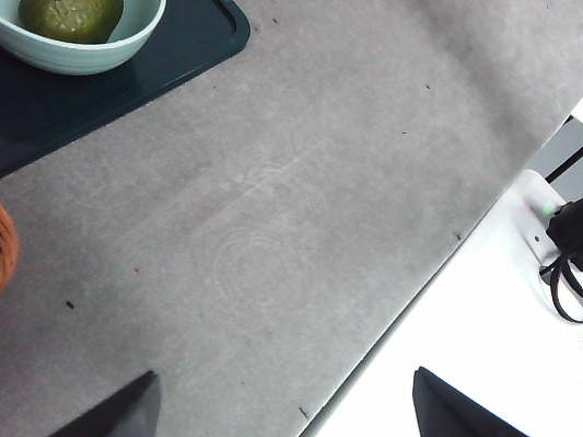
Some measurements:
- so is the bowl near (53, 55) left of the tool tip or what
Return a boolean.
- True
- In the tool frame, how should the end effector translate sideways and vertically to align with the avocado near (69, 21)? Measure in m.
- Left by 0.137 m, up by 0.103 m
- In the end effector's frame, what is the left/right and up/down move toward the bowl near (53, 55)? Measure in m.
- Left by 0.140 m, up by 0.083 m
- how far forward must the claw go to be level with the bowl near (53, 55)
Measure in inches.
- 8.5 in
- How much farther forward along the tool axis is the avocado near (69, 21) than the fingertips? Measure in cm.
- 23.9 cm
